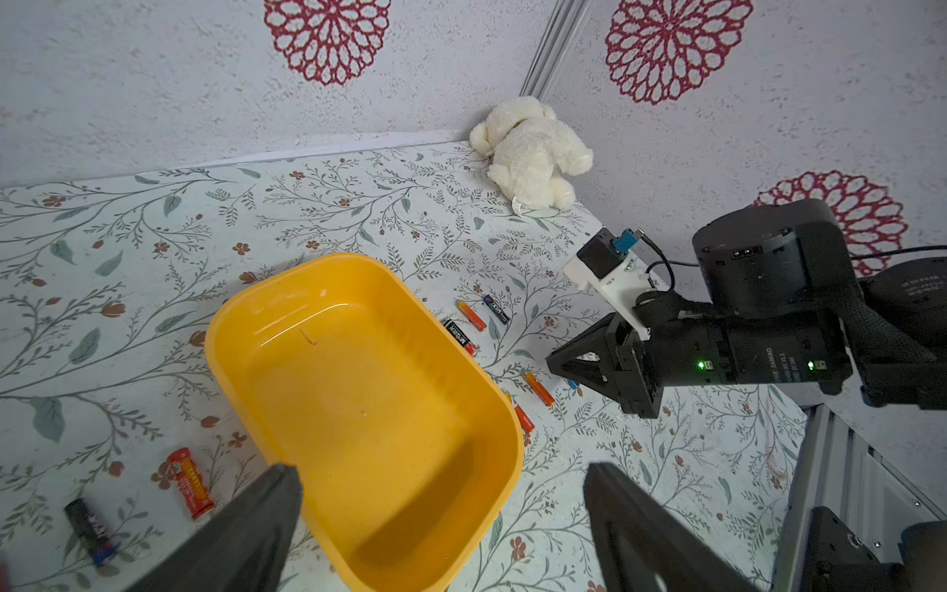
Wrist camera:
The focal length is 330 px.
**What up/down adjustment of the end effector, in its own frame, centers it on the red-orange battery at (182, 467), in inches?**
Down 4.6 in

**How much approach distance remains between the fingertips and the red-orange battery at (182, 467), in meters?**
0.092 m

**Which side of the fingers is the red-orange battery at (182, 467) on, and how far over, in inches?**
Left 7.3 in

